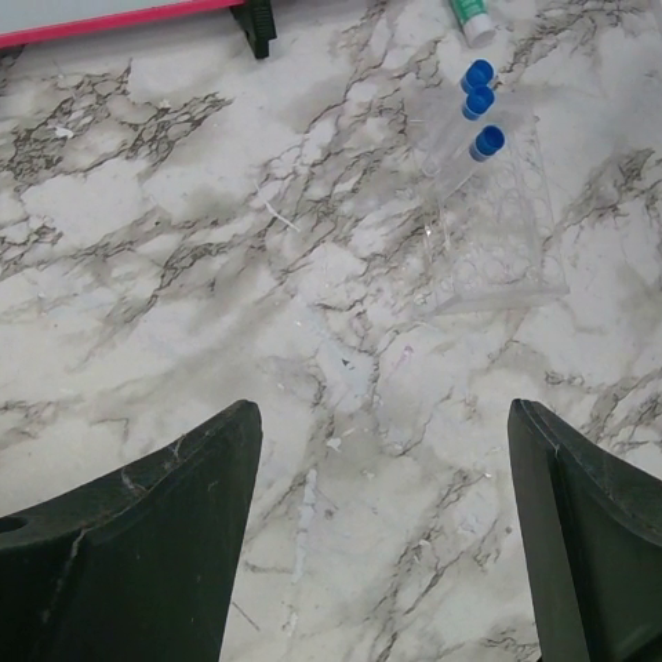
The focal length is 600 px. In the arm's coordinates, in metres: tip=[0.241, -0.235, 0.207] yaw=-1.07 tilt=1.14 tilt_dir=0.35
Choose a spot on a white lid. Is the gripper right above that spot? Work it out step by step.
White lid: at (477, 28)
Spot straight below the gripper: (286, 453)
Error right in the picture ≈ 0.109 m
Error up in the picture ≈ 0.284 m
Picture right, in the arm's axes = (cos(yaw), sin(yaw)) = (cos(-1.07), sin(-1.07)) = (0.480, -0.877)
Picture up, in the arm's axes = (-sin(yaw), cos(yaw)) = (0.877, 0.480)
Move = error right * picture right + error up * picture up = 0.109 * (0.480, -0.877) + 0.284 * (0.877, 0.480) = (0.301, 0.041) m
New position = tip + move = (0.241, -0.235) + (0.301, 0.041) = (0.542, -0.194) m
Distance to move = sqrt(0.301^2 + 0.041^2) = 0.304 m
Lined up (within 0.02 m)? 0.304 >= 0.02, so no
